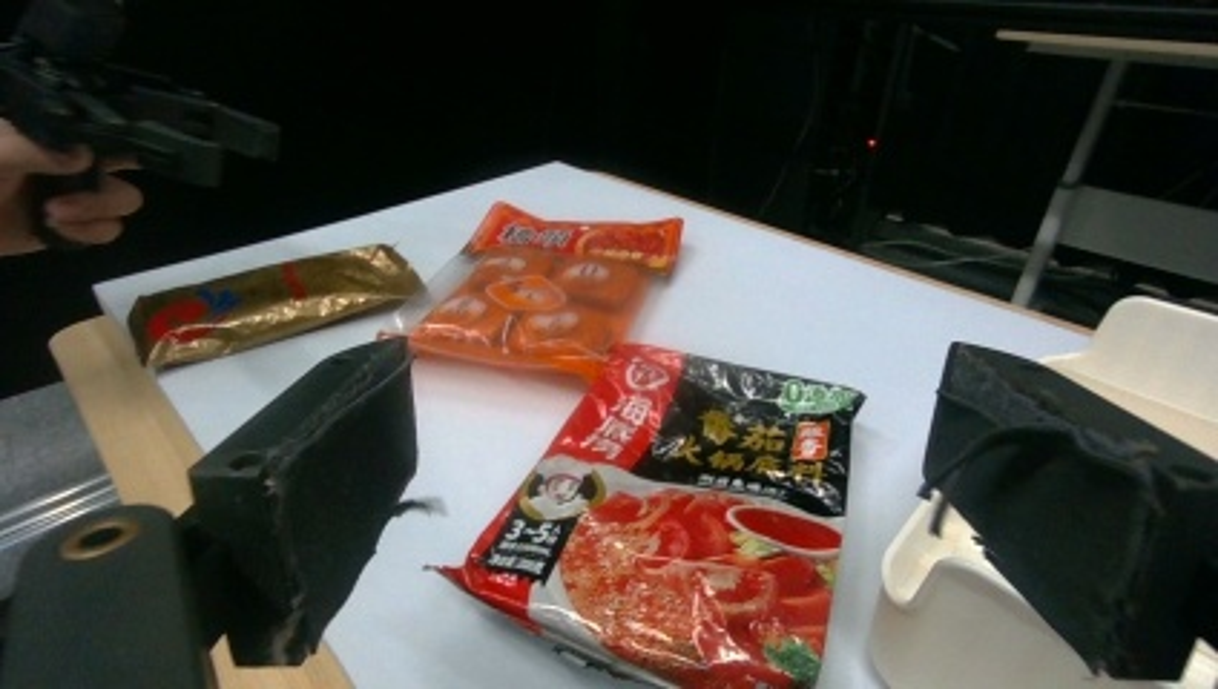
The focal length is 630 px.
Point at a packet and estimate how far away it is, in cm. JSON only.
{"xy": [653, 555], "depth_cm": 23.9}
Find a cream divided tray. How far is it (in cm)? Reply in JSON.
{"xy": [960, 638], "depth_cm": 18.9}
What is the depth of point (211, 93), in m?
1.049
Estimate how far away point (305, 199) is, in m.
1.234
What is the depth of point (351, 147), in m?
1.257
